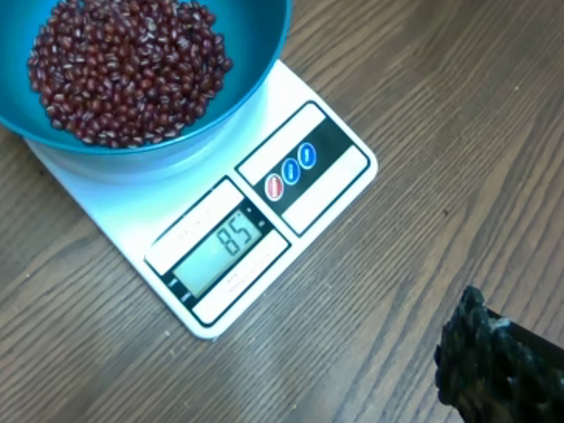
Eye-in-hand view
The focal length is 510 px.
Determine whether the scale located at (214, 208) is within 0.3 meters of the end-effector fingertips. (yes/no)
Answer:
Yes.
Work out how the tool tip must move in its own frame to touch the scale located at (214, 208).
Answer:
Right by 0.001 meters / down by 0.086 meters / forward by 0.174 meters.
